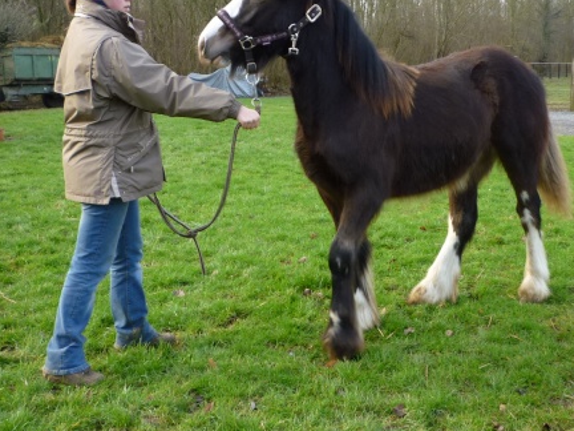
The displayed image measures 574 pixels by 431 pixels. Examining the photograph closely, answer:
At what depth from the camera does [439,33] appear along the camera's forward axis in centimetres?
2357

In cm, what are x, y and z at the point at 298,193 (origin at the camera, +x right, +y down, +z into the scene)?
(15, -29, 783)

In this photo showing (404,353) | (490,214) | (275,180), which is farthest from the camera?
(275,180)

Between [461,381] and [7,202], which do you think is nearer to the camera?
[461,381]

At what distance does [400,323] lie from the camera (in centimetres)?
410

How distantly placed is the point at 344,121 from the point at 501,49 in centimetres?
205

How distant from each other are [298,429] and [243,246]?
9.73 ft

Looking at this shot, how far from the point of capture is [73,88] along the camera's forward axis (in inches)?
121

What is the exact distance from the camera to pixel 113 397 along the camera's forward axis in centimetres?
325

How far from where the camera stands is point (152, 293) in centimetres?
467

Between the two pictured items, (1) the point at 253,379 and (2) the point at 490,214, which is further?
(2) the point at 490,214

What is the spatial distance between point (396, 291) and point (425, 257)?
806 millimetres

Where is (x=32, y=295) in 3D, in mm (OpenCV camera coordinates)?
(-1893, 596, 4666)

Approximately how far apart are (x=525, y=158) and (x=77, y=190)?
3.26 m

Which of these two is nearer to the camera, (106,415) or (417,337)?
(106,415)

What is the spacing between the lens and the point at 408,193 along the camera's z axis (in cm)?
393

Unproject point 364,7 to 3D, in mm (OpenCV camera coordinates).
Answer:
(3280, -8793, 24560)

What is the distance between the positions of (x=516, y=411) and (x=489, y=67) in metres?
2.65

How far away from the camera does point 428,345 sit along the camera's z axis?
3770mm

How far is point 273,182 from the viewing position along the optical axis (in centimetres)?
845

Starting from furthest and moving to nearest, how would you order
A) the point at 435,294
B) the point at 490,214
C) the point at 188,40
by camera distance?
the point at 188,40 > the point at 490,214 > the point at 435,294

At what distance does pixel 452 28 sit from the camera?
23.6m

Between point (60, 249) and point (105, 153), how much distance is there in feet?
9.66
